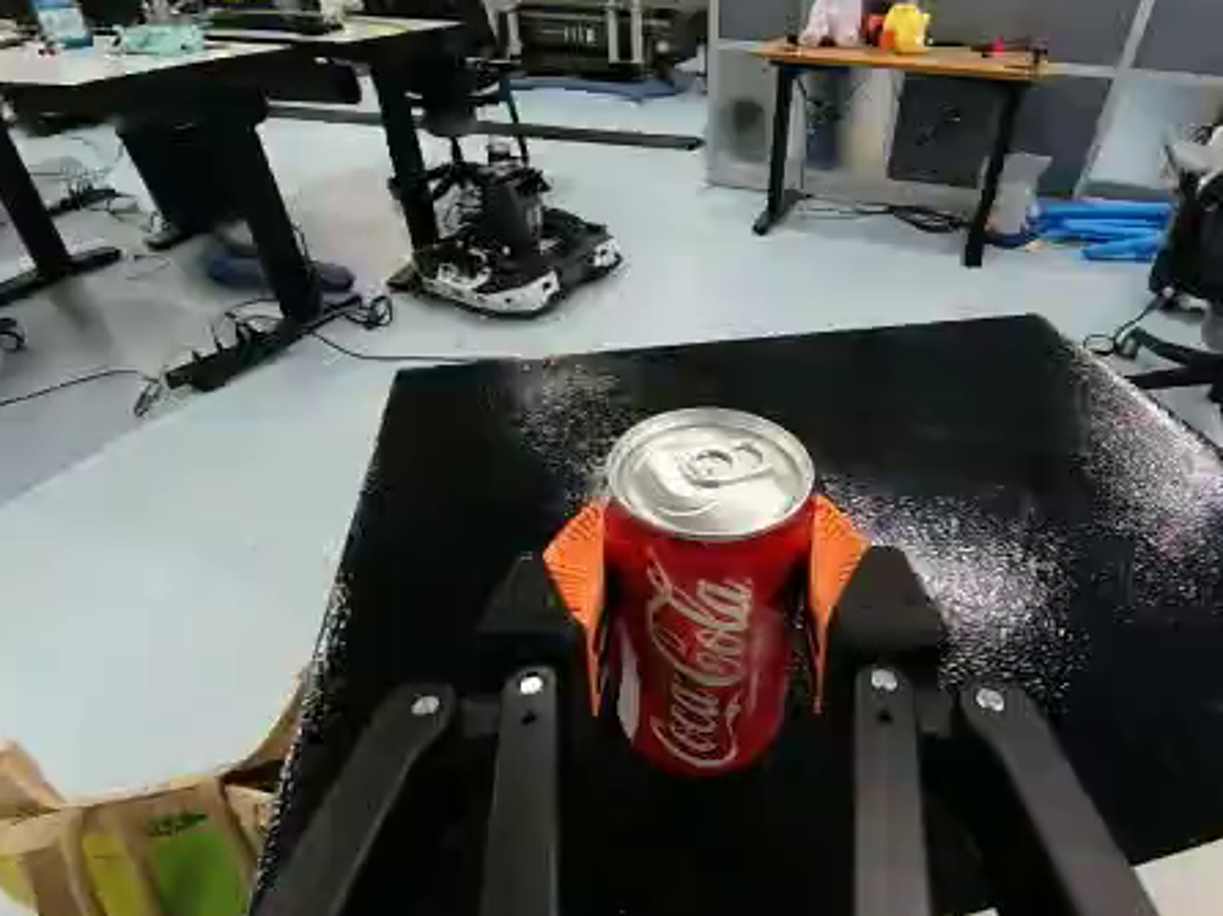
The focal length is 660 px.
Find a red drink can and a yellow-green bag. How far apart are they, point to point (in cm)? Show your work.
Red drink can: pixel (708, 484), depth ≈ 17.1 cm
Yellow-green bag: pixel (135, 881), depth ≈ 70.8 cm
Difference across the image ≈ 80.9 cm
Depth difference = 70.8 - 17.1 = 53.7 cm
Total distance = √(difference across the image² + depth difference²) = √(80.9² + 53.7²) = 97.1 cm
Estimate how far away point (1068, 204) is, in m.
2.84
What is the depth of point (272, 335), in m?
1.86
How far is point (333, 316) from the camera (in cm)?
205.3
